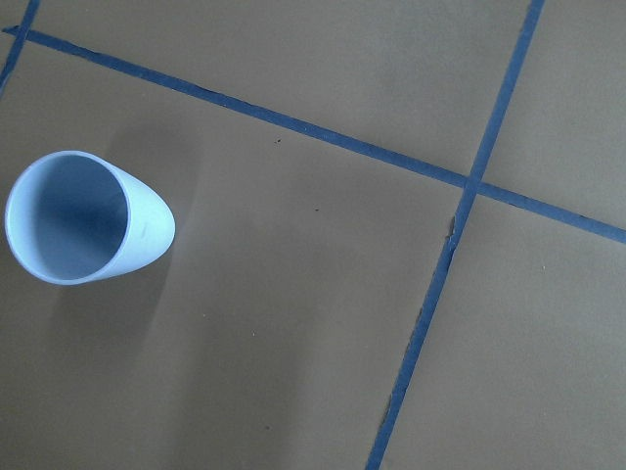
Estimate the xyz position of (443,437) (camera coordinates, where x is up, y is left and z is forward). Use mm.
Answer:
(-156, -99, 347)

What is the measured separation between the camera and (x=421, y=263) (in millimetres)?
354

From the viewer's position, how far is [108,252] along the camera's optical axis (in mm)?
353

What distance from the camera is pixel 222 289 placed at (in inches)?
14.23

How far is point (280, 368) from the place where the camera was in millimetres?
355

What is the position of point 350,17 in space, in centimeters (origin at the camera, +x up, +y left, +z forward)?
(17.6, -3.0, 36.8)

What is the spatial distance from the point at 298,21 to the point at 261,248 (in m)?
0.188

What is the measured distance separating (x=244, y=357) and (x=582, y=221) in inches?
11.17

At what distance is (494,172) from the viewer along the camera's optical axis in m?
0.354

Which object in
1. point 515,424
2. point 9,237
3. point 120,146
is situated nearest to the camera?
point 9,237

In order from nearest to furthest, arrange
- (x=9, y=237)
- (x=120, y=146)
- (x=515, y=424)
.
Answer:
(x=9, y=237), (x=515, y=424), (x=120, y=146)

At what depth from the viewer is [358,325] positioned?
13.93 inches

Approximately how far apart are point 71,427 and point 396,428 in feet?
0.849

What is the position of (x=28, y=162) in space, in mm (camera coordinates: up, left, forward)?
(60, 238, 377)

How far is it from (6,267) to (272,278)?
8.73 inches

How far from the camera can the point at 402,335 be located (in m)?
0.351

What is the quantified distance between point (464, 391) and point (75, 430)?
309 millimetres

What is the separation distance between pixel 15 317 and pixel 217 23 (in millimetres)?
294

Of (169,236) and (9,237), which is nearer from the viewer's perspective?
(9,237)

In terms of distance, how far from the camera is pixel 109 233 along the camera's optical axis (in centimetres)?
36.0

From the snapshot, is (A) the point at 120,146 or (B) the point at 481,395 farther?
(A) the point at 120,146

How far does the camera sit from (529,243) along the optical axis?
0.350 meters
